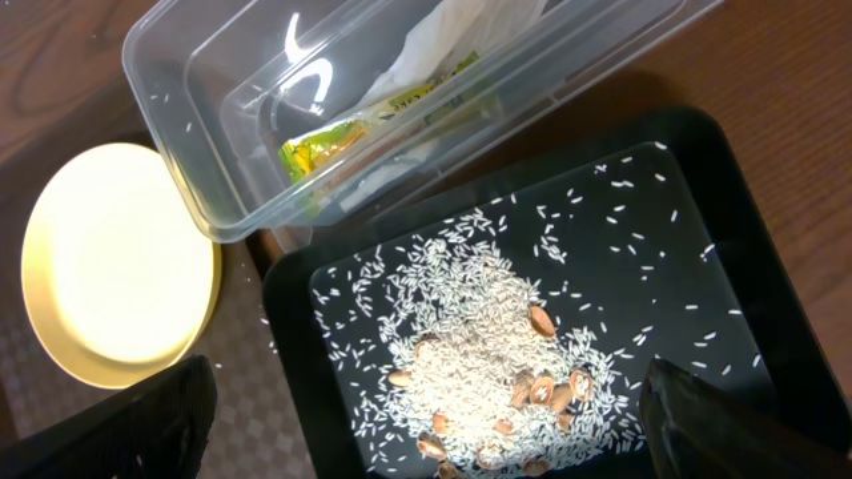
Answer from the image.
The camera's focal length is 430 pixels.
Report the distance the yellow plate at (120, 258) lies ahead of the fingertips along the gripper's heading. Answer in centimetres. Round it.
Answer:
Roughly 23 centimetres.
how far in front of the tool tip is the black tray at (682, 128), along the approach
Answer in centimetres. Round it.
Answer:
Roughly 16 centimetres.
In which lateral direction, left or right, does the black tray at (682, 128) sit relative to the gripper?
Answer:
Right.
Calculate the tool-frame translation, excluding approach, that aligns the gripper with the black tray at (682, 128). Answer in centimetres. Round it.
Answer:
14 centimetres right; 3 centimetres up.
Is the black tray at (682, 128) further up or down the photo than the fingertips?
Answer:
Up.
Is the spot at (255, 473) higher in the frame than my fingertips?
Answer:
No.
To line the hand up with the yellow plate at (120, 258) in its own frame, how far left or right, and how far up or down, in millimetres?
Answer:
245 millimetres left; 88 millimetres down.
